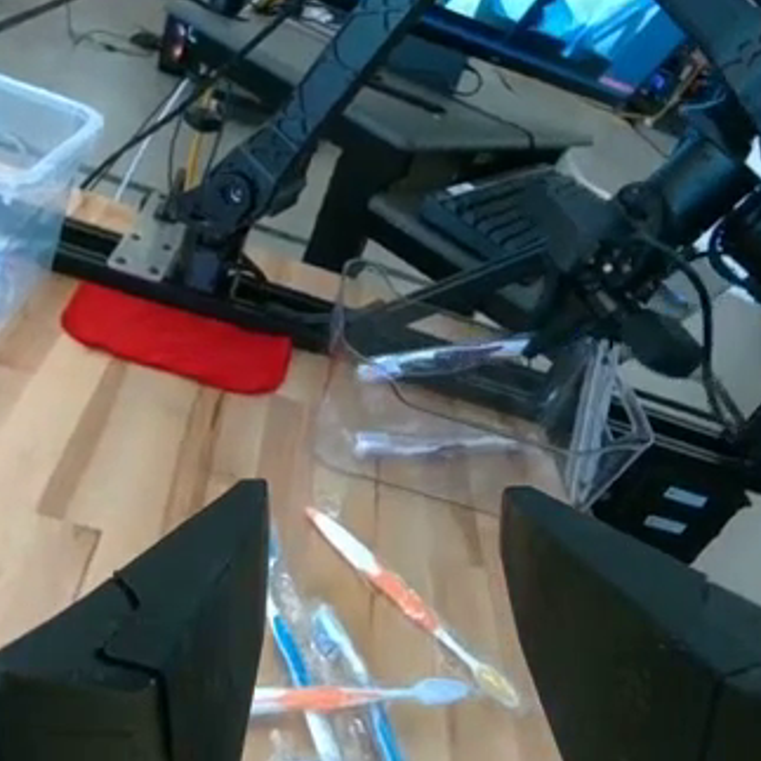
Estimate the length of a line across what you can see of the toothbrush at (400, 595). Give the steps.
Physical size ≈ 18.2 cm
Endpoints: (310, 509), (517, 706)
Size in pixels = √((517 - 310)² + (706 - 509)²) = 286 px
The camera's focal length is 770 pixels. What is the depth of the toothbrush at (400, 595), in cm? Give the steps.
Depth = focal length · physical size / size in pixels = 770 · 18.2 / 286 = 49.0 cm
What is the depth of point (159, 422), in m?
0.564
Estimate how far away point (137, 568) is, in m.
0.078
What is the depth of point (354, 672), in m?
0.433
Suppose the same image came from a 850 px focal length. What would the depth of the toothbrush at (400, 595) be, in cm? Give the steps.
Depth = focal length · physical size / size in pixels = 850 · 18.2 / 286 = 54.1 cm
